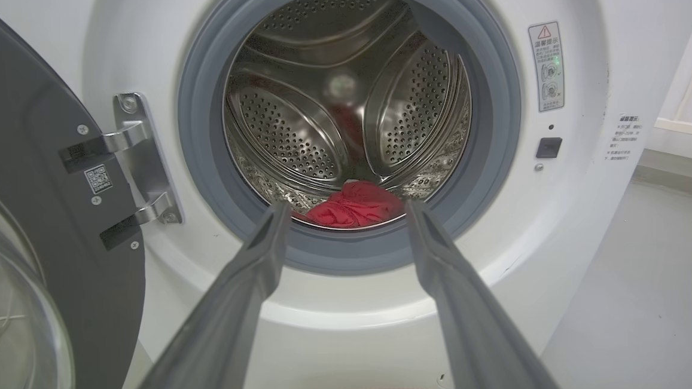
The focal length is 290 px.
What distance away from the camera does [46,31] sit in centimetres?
22.9

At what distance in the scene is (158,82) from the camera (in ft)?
0.887

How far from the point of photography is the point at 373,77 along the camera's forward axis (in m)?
0.647

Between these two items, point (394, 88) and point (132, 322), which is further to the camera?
point (394, 88)

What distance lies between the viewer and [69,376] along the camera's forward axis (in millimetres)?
167

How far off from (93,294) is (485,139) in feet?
1.316

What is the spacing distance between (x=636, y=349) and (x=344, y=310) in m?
0.666

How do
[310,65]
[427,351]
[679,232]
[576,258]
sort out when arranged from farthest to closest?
[679,232] → [310,65] → [427,351] → [576,258]

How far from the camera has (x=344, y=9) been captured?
1.850 ft

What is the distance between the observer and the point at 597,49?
0.246 m

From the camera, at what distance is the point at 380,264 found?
1.251 ft

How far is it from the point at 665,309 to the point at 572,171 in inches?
27.96

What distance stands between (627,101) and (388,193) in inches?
14.83

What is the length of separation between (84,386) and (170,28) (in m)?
0.315

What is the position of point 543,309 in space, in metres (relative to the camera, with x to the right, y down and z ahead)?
(0.283, 0.165, 0.409)

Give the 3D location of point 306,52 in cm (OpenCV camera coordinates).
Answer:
(-8.2, -29.3, 60.7)

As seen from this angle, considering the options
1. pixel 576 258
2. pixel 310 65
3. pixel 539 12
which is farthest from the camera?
pixel 310 65

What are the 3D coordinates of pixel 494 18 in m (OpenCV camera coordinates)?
(0.129, -0.153, 0.247)

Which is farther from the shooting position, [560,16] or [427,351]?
[427,351]

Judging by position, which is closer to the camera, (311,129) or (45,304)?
(45,304)

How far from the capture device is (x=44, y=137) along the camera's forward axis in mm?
206

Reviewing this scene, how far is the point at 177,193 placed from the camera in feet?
1.073

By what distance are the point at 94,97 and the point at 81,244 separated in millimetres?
132
